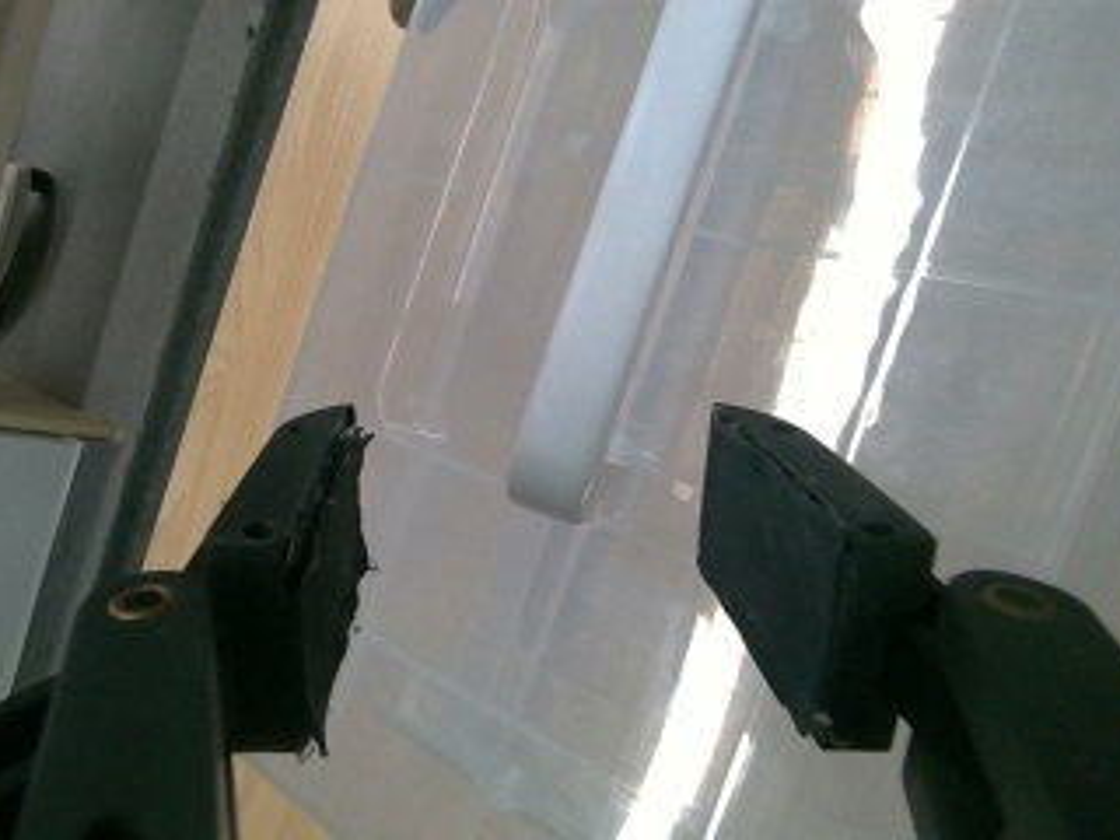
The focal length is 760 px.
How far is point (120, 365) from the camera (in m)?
1.516
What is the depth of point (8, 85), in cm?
120.6
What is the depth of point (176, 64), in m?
1.553
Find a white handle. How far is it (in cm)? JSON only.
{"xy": [596, 341], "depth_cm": 11.1}
